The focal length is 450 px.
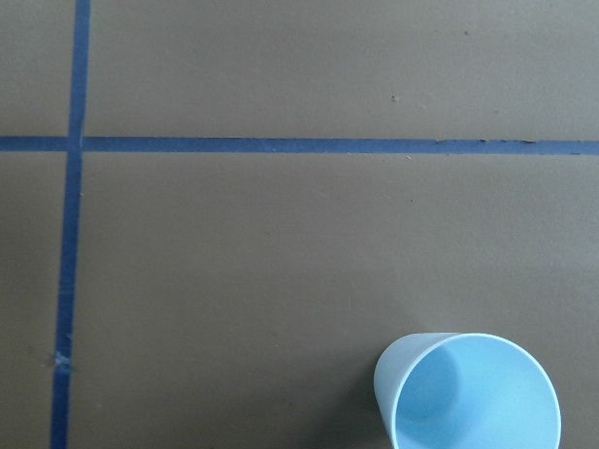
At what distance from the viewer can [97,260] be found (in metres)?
0.279

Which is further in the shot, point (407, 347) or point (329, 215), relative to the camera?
point (329, 215)

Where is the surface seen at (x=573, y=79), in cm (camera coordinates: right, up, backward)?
(18.9, 10.1, -31.0)

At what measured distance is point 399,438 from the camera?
268 millimetres

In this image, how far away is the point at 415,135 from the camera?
0.983 ft

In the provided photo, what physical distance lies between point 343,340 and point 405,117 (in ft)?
0.497

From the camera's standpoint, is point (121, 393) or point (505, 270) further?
point (505, 270)

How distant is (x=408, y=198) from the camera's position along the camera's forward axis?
29.4cm

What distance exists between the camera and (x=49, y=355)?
10.67 inches

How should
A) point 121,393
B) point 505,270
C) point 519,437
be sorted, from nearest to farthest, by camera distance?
1. point 519,437
2. point 121,393
3. point 505,270

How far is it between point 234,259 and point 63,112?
0.474 ft

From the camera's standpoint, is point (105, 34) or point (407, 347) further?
point (105, 34)

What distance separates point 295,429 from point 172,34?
0.866 ft

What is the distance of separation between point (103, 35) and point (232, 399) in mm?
247

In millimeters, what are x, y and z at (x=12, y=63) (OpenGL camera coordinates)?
(-185, 104, -291)

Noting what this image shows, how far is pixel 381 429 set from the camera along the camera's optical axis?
0.275 metres

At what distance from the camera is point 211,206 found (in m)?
0.287

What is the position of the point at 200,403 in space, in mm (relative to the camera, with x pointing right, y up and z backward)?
(-60, -108, -272)

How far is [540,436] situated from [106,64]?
0.331 meters

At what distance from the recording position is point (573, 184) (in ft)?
0.986

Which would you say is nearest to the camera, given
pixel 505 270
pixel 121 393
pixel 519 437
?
pixel 519 437

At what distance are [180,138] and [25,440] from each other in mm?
203

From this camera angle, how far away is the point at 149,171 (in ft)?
0.943
